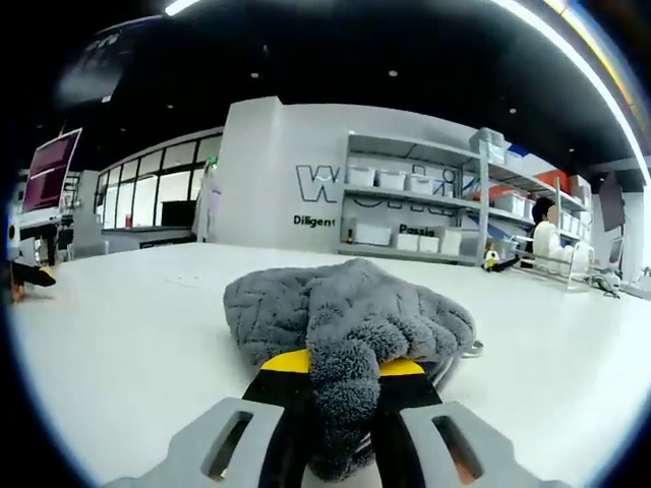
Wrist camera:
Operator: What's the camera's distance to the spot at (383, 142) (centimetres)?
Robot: 203.2
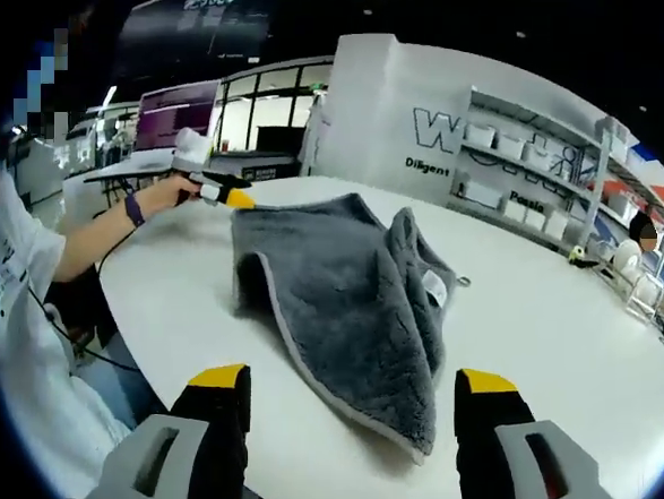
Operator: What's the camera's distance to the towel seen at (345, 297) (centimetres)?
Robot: 26.5
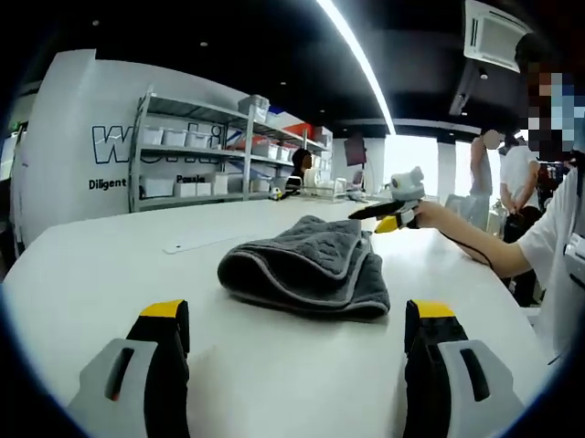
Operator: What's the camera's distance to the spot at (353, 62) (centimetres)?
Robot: 228.8
